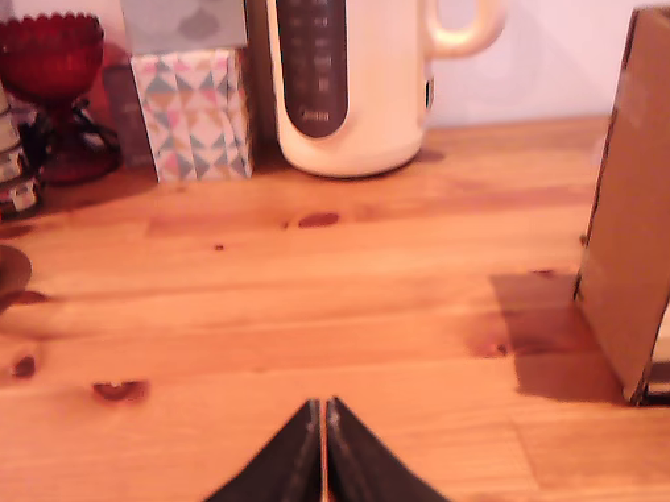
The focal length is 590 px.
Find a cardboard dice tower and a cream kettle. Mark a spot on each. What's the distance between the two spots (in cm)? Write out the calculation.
Cardboard dice tower: pixel (650, 207), depth ≈ 27.1 cm
Cream kettle: pixel (354, 62), depth ≈ 50.0 cm
Gap across the image ≈ 18.9 cm
Depth gap = 50.0 - 27.1 = 22.9 cm
Total distance = sqrt(gap across the image^2 + depth gap^2) = sqrt(18.9^2 + 22.9^2) = 29.7 cm
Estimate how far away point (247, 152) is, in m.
0.587
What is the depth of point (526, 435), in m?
0.291
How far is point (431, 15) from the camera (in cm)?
51.3
